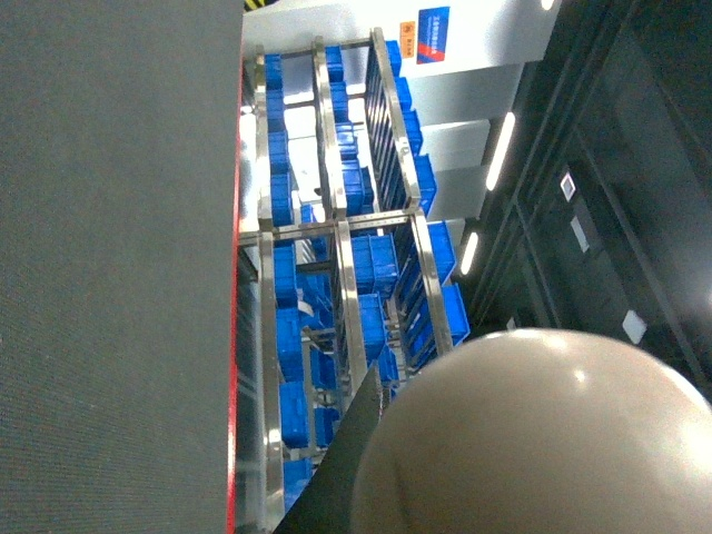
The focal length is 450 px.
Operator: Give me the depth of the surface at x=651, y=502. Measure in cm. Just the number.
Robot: 6
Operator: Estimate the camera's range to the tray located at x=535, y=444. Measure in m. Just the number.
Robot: 0.07
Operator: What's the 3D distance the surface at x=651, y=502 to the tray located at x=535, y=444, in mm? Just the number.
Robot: 16
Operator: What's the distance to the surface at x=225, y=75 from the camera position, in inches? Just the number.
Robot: 32
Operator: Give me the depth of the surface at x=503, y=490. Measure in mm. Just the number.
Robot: 65
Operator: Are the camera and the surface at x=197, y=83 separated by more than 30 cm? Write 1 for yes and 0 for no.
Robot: 1
